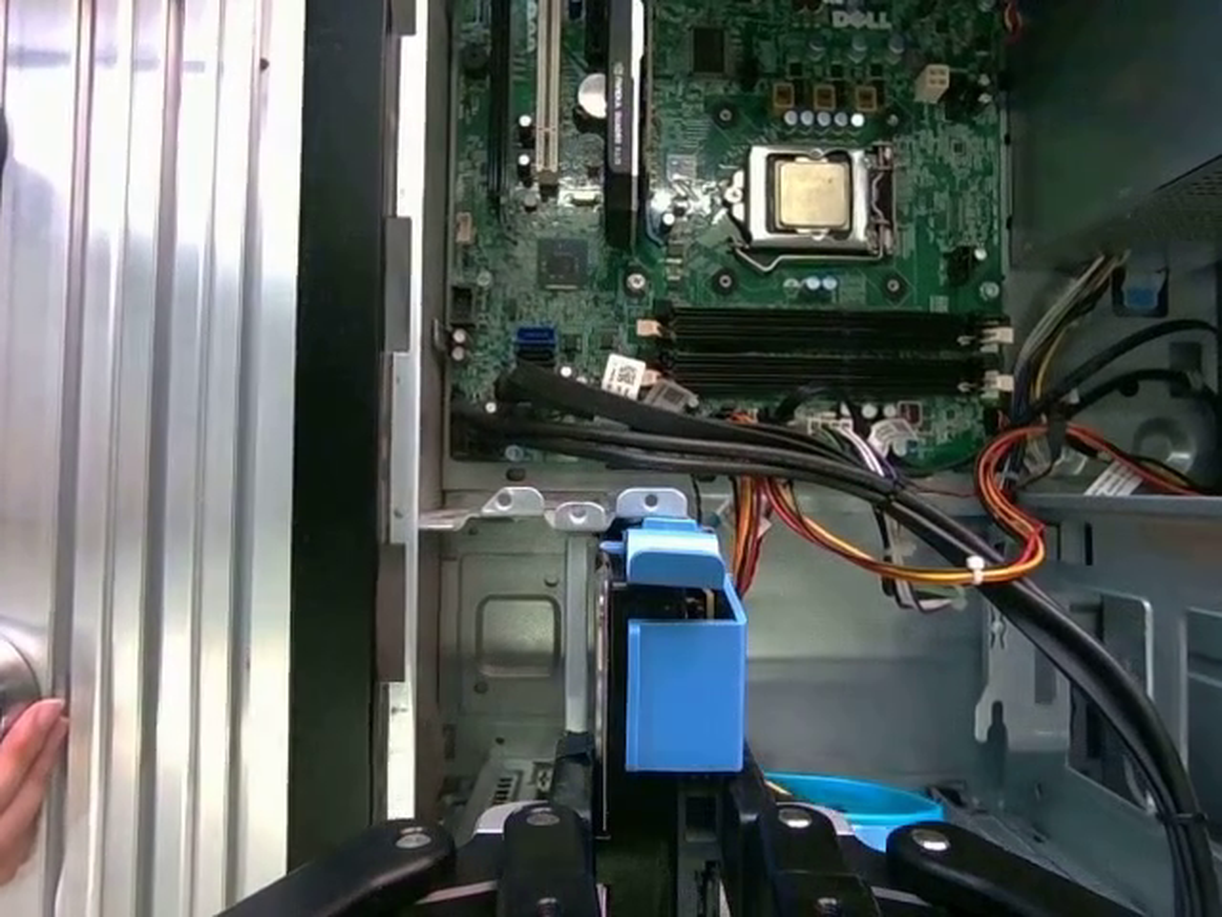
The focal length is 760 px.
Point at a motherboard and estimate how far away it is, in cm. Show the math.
Position in the image: (728, 205)
Endpoints: (453, 233), (1001, 233)
Apparent size = 1001 − 453 = 548 px
Actual size ≈ 24.3 cm
Distance from the camera = focal length × actual size ÷ apparent size = 760 × 24.3 ÷ 548 = 33.7 cm
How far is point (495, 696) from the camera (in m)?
0.335
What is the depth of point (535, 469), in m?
0.332
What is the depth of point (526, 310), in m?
0.326
